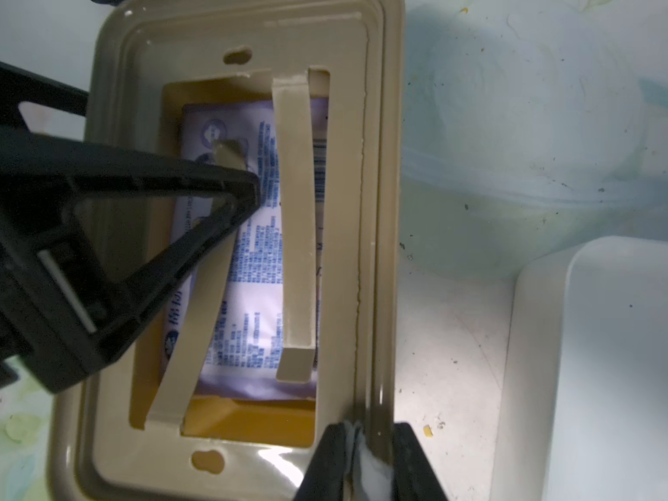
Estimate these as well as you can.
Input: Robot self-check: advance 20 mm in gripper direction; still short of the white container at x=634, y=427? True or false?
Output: True
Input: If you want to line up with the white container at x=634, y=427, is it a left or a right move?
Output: The white container at x=634, y=427? right.
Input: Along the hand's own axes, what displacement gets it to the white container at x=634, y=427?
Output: Shift 160 mm to the right, 66 mm down and 53 mm forward.
